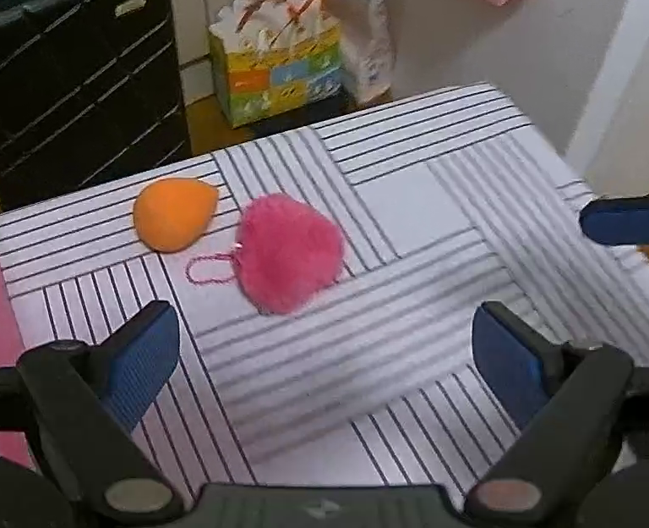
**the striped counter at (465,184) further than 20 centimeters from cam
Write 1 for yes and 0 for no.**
1

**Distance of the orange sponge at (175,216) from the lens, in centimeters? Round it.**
Depth: 34 centimeters.

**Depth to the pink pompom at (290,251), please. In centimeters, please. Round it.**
I'd say 32 centimeters.

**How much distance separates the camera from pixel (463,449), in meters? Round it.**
Close to 0.30 meters.

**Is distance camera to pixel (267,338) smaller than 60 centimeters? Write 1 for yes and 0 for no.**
1

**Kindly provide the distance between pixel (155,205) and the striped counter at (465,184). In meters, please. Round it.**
Best guess: 0.20 meters.

